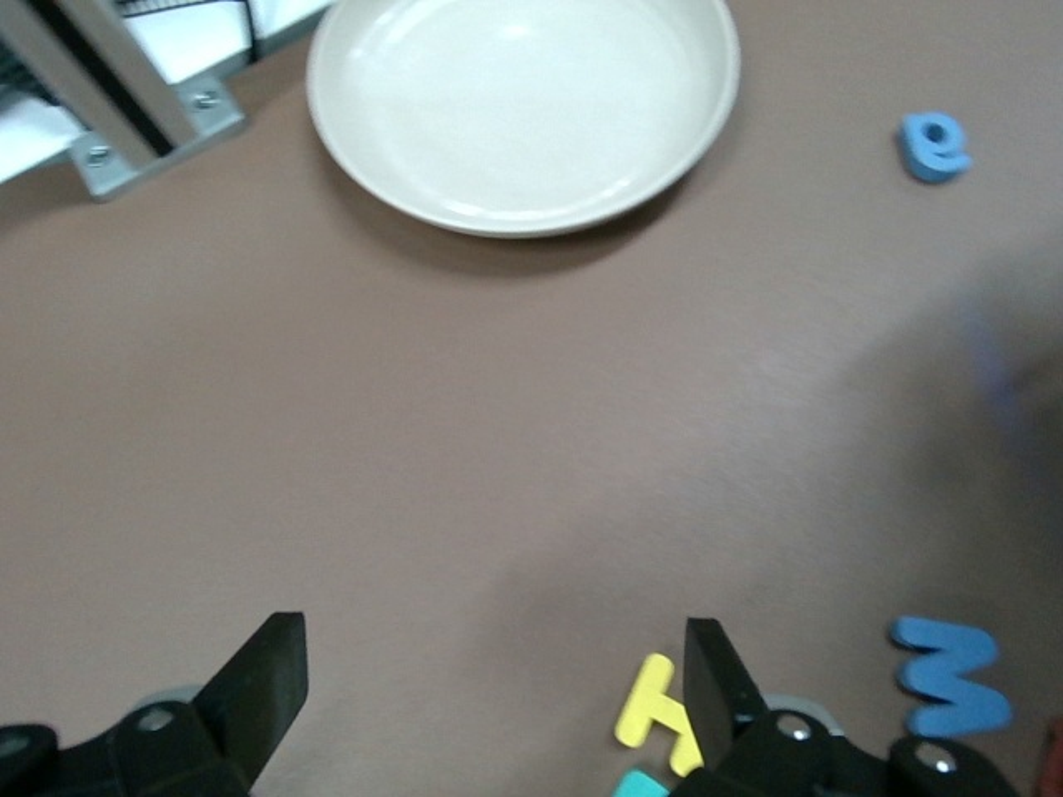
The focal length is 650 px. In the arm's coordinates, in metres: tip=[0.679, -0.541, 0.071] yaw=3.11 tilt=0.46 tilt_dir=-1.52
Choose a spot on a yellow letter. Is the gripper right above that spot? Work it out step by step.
Yellow letter: at (651, 703)
Going straight down, the gripper lands at: (518, 651)
Offset right in the picture ~ 0.047 m
Offset up in the picture ~ -0.018 m
Picture right, in the arm's axes = (cos(yaw), sin(yaw)) = (cos(3.11), sin(3.11)) = (-1.000, 0.032)
Picture up, in the arm's axes = (-sin(yaw), cos(yaw)) = (-0.032, -1.000)
Move = offset right * picture right + offset up * picture up = 0.047 * (-1.000, 0.032) + (-0.018) * (-0.032, -1.000) = (-0.046, 0.020) m
New position = tip + move = (0.679, -0.541) + (-0.046, 0.020) = (0.633, -0.521) m
Distance to move = sqrt((-0.046)**2 + 0.020**2) = 0.050 m
Lined up (within 0.02 m)? 0.050 >= 0.02, so no
